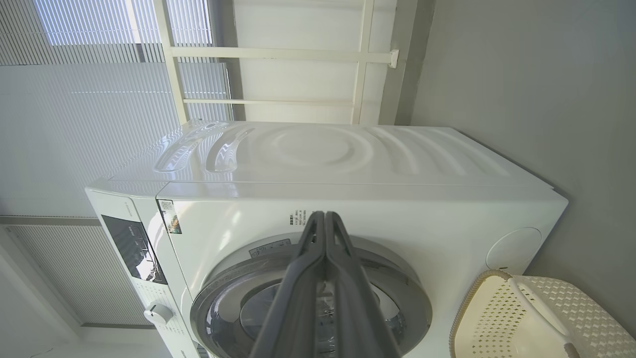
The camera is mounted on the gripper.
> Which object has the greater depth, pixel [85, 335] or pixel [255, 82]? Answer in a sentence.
It would be pixel [85, 335].
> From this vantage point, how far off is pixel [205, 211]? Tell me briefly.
Depth: 369 millimetres.
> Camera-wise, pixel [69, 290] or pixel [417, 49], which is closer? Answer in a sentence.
Pixel [417, 49] is nearer.
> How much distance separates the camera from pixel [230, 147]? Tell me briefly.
Approximately 515 millimetres.
